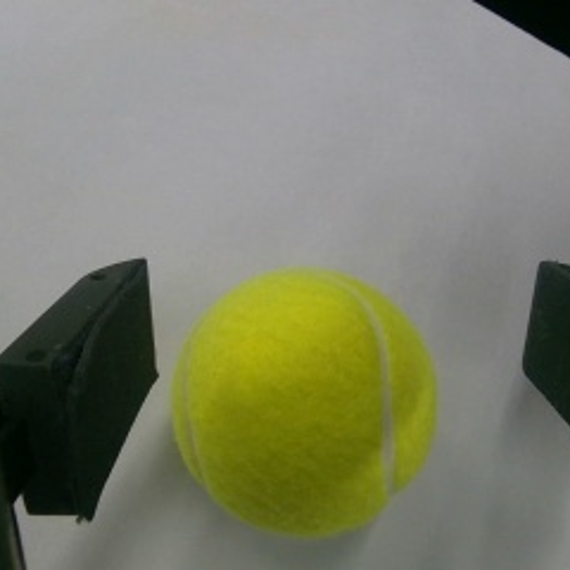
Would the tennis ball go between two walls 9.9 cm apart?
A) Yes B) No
A

